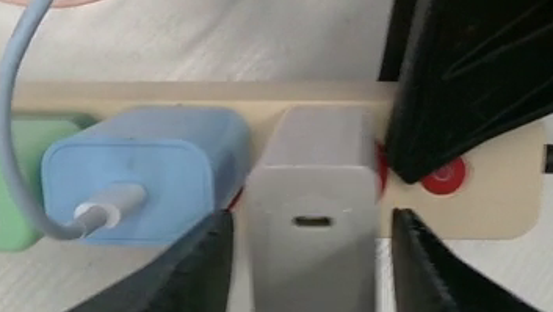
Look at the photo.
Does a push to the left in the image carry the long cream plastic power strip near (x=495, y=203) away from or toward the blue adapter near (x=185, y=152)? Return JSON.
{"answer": "toward"}

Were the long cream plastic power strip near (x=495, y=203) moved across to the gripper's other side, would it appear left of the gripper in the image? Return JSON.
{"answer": "yes"}

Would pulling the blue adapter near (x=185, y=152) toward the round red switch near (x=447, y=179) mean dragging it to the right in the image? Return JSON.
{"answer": "yes"}

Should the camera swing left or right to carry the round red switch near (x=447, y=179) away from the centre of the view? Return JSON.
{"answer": "left"}

